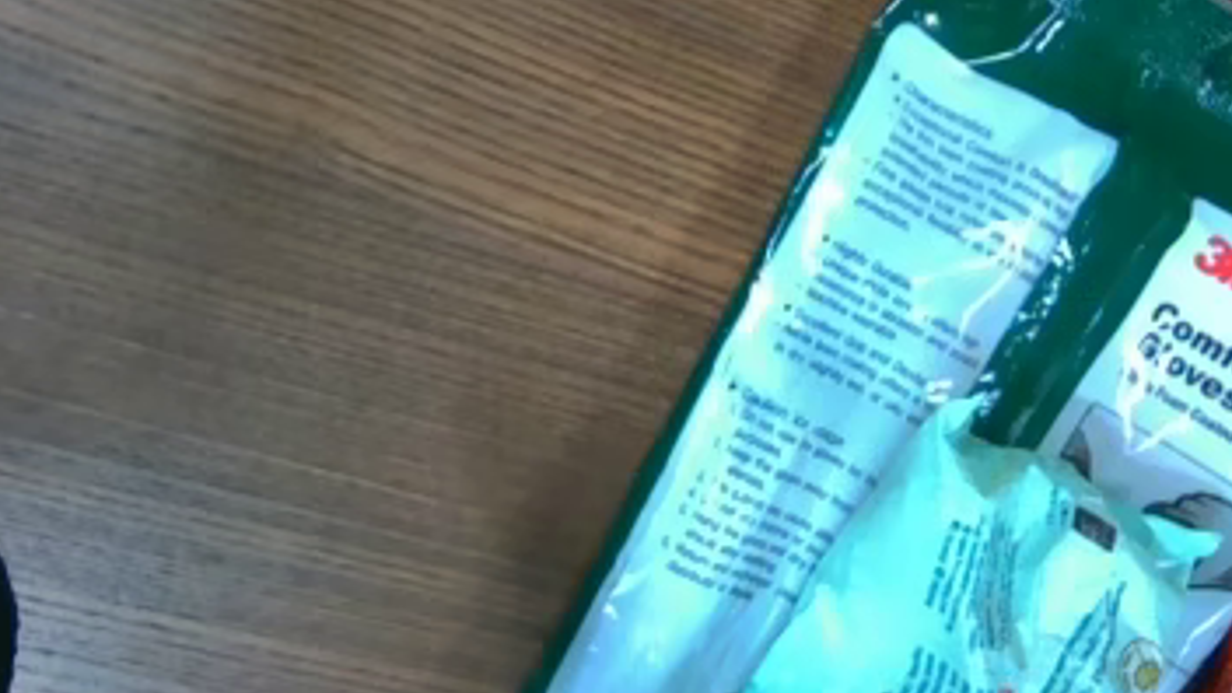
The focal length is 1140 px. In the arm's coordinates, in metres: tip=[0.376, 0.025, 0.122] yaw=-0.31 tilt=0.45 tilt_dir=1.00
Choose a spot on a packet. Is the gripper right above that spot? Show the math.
Packet: pixel (1093, 110)
Going straight down, the gripper lands at: (569, 332)
Gap right in the picture ≈ 0.104 m
Gap up in the picture ≈ 0.046 m
Picture right, in the arm's axes = (cos(yaw), sin(yaw)) = (cos(-0.31), sin(-0.31)) = (0.952, -0.305)
Picture up, in the arm's axes = (-sin(yaw), cos(yaw)) = (0.305, 0.952)
Move = gap right · picture right + gap up · picture up = 0.104 · (0.952, -0.305) + 0.046 · (0.305, 0.952) = (0.113, 0.012) m
Target = tip + move = (0.376, 0.025) + (0.113, 0.012) = (0.489, 0.037) m
Length of the move = √(0.113² + 0.012²) = 0.114 m
Lined up (within 0.02 m)? 0.114 ≥ 0.02, so no
